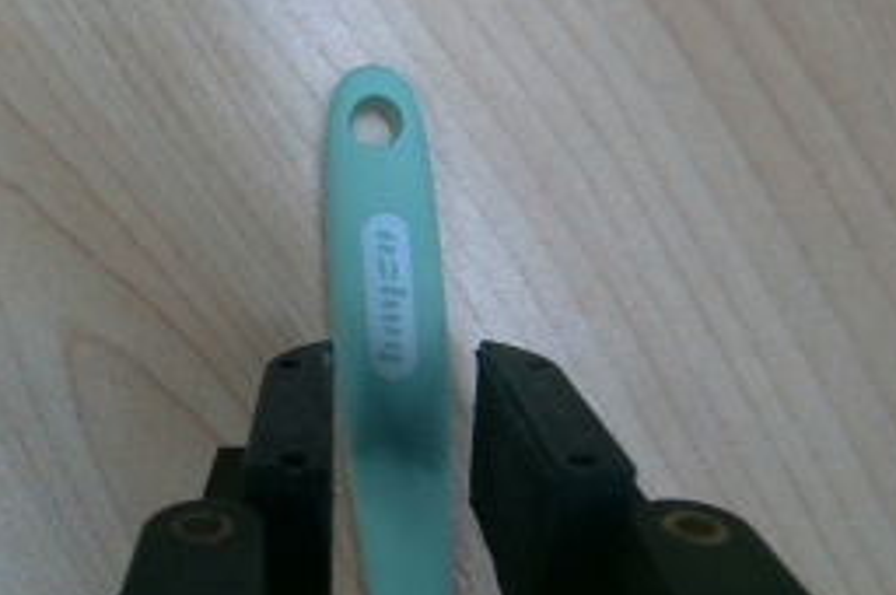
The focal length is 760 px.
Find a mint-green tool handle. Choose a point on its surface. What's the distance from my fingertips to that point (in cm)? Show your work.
Where the fingertips would meet: pixel (401, 400), depth: about 11.2 cm
Mint-green tool handle: pixel (383, 197), depth: about 11.4 cm
Forward = object depth - fingertip depth = 11.4 - 11.2 = 0.2 cm
Right of the fingertips: about -0.3 cm
Down from the fingertips: about -3.0 cm
Straight-line distance = sqrt(forward^2 + right^2 + down^2) = sqrt(0.2^2 + (-0.3)^2 + (-3.0)^2) = 3.0 cm
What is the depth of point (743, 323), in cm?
12.4
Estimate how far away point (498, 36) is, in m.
0.12
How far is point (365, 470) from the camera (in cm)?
9.9
